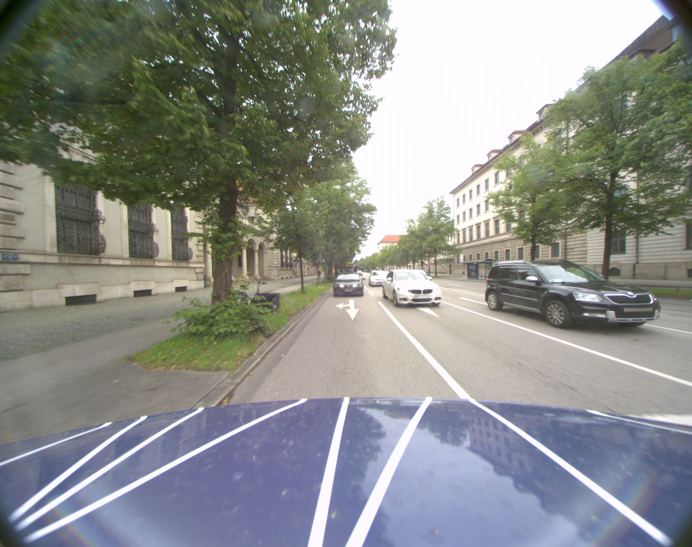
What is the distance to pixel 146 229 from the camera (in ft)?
45.4

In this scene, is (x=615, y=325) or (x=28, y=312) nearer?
(x=615, y=325)

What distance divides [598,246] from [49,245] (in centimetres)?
4037

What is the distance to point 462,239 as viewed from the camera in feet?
182

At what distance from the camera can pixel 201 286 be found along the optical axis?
18.9 meters

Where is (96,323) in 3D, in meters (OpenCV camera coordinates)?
(-7.81, 1.48, 7.56)

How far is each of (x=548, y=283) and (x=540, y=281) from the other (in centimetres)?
21

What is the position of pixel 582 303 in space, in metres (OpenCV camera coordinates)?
(5.31, 0.61, 5.50)

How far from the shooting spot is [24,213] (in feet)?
28.5

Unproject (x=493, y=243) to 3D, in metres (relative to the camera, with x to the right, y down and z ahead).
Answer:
(25.98, -5.79, 43.13)

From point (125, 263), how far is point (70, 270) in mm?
2379

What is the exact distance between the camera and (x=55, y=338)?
6.03m

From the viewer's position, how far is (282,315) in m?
8.51

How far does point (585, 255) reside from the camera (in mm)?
26244

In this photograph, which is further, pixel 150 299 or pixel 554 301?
pixel 150 299

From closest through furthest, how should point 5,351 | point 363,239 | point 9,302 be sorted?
point 5,351
point 9,302
point 363,239

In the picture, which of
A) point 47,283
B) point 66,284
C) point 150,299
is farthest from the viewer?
point 150,299

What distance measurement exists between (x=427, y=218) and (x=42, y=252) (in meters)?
47.1

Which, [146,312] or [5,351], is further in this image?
[146,312]

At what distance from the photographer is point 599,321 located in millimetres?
5457

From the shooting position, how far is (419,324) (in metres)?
7.25

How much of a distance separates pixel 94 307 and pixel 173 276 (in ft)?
18.5

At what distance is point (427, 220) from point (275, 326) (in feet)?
164
